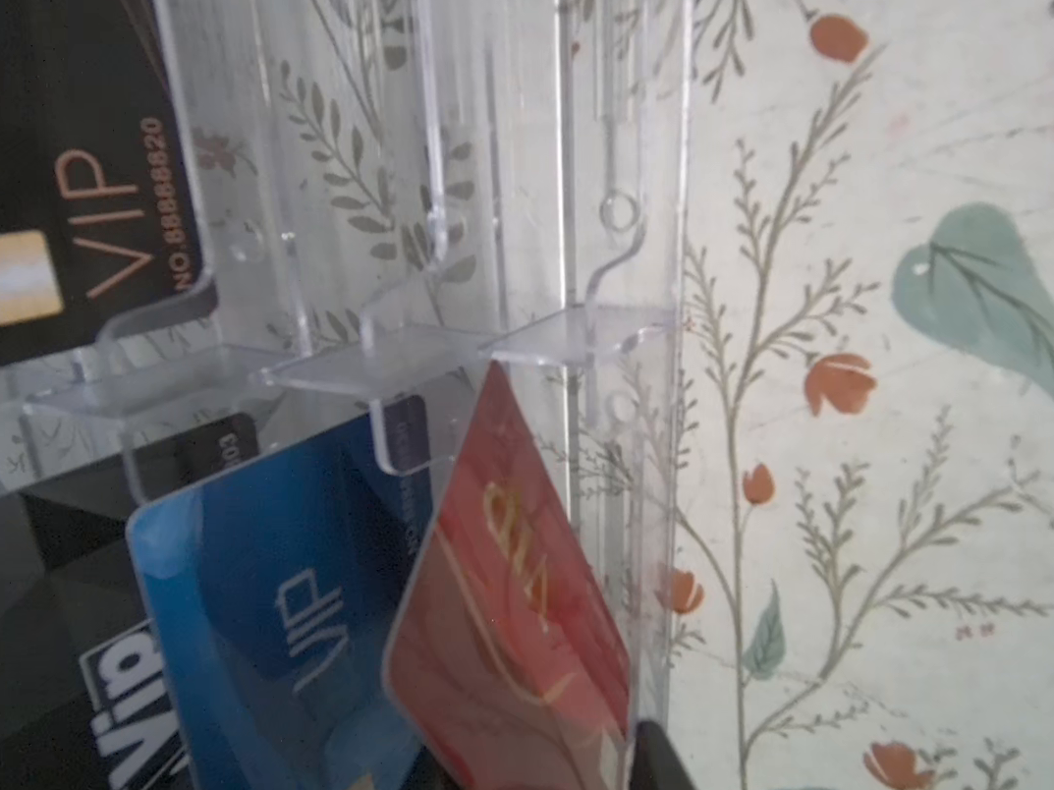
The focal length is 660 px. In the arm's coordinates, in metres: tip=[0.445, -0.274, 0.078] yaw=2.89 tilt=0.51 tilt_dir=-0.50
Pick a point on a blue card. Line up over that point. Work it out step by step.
Blue card: at (290, 660)
Where the gripper would land: (668, 544)
Gap right in the image ~ -0.043 m
Gap up in the image ~ 0.003 m
Image right, in the arm's axes = (cos(yaw), sin(yaw)) = (cos(2.89), sin(2.89)) = (-0.969, 0.249)
Image up, in the arm's axes = (-sin(yaw), cos(yaw)) = (-0.249, -0.969)
Move = gap right * image right + gap up * image up = -0.043 * (-0.969, 0.249) + 0.003 * (-0.249, -0.969) = (0.041, -0.014) m
New position = tip + move = (0.445, -0.274) + (0.041, -0.014) = (0.486, -0.288) m
Distance to move = sqrt(0.041**2 + (-0.014)**2) = 0.043 m
Lined up before the move (within 0.02 m)? 0.043 >= 0.02, so no
